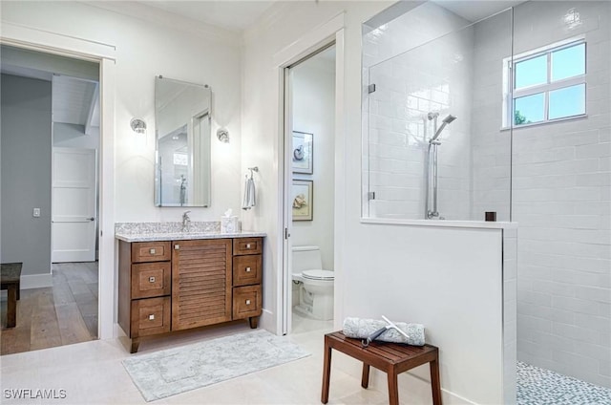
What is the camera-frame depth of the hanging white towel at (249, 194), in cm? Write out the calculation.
Edges: (251, 175), (248, 209)
Real size parallel to the image plane ≈ 30.2 cm
Size in pixels = √((251 − 248)² + (209 − 175)²) = 34 px
Focal length ≈ 390 px
Distance from the camera = focal length × real size / size in pixels = 390 × 30.2 / 34 = 346.4 cm
